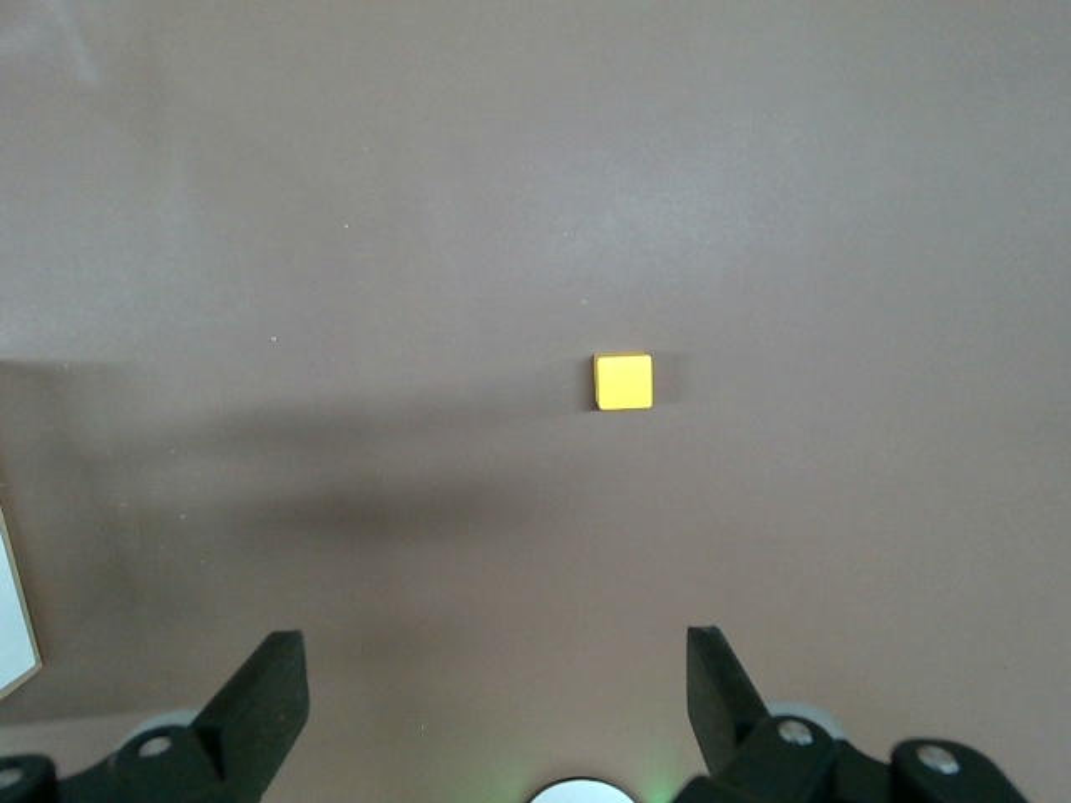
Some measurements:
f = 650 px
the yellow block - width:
5.3 cm.
